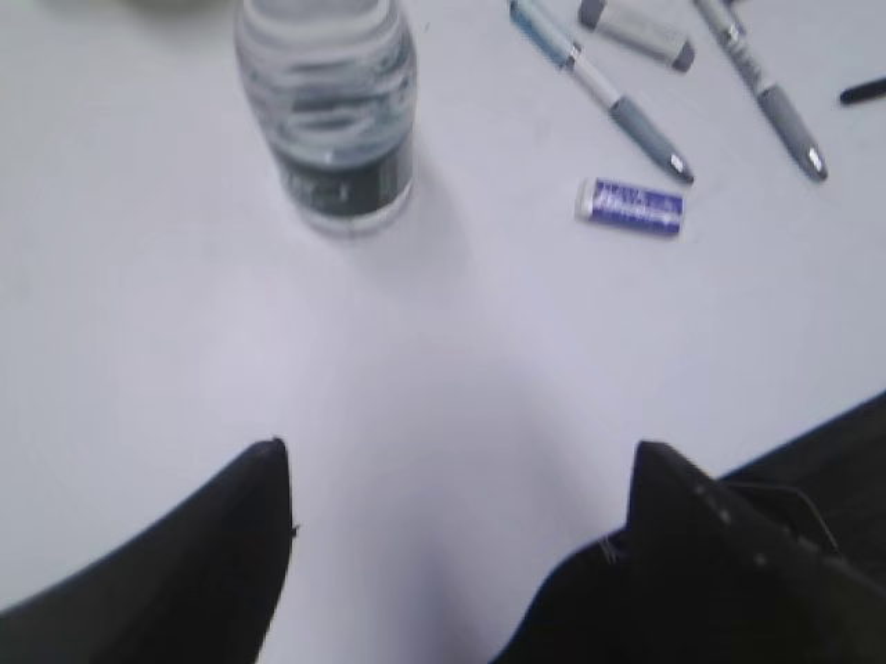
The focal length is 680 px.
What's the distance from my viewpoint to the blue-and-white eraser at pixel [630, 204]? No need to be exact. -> Roughly 32 centimeters.
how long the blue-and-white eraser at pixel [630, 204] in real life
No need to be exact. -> Roughly 5 centimeters.
